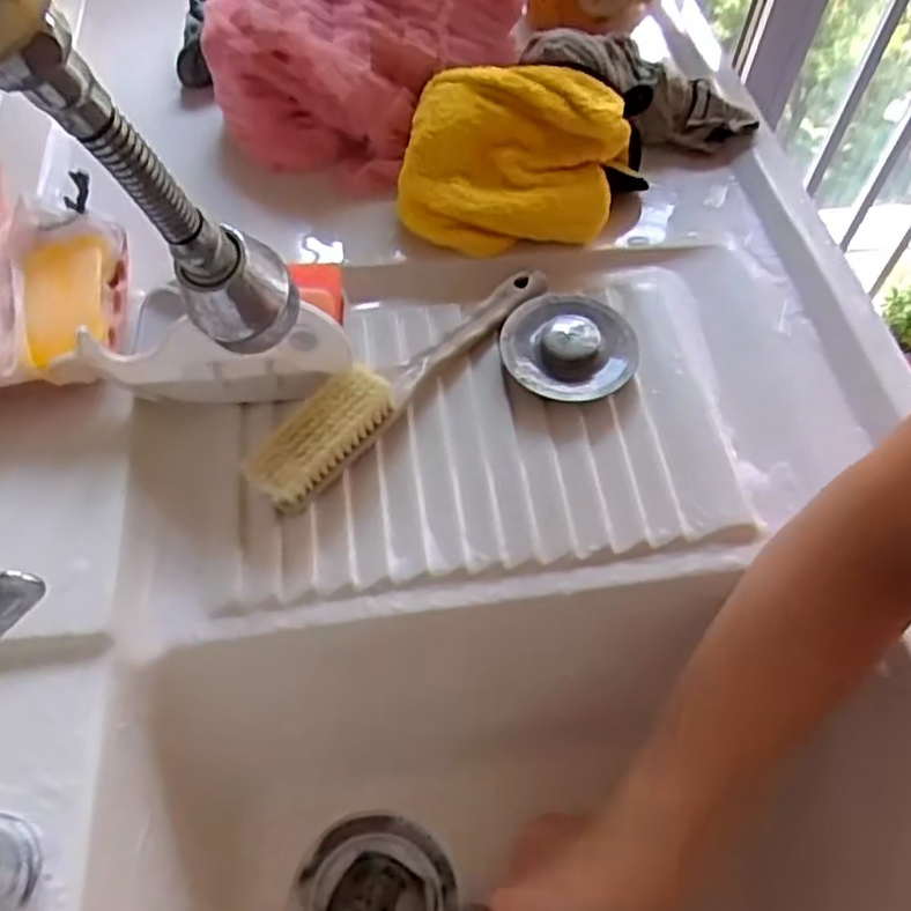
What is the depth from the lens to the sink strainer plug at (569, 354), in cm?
48.6
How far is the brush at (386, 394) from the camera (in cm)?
47.2
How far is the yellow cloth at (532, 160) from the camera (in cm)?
52.0
